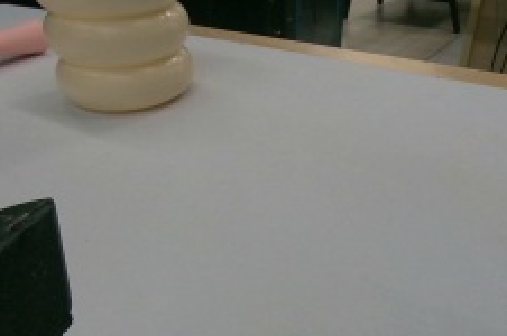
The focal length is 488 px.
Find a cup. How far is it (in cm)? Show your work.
Location: (113, 27)
Endpoints: (43, 33), (187, 33)
Span in pixels = 187 - 43 = 144 px
True span ≈ 9.8 cm
Distance = focal length * true span / span in pixels = 488 * 9.8 / 144 = 33.2 cm
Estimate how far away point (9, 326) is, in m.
0.07
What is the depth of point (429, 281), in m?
0.20
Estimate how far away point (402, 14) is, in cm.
351.4
